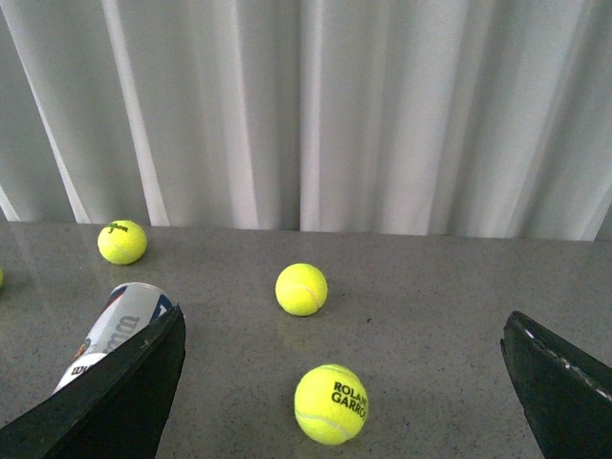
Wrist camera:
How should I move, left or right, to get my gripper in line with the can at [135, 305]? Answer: Left.
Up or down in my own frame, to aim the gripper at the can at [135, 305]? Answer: Down.
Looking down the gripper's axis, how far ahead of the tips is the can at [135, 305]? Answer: Approximately 24 centimetres.
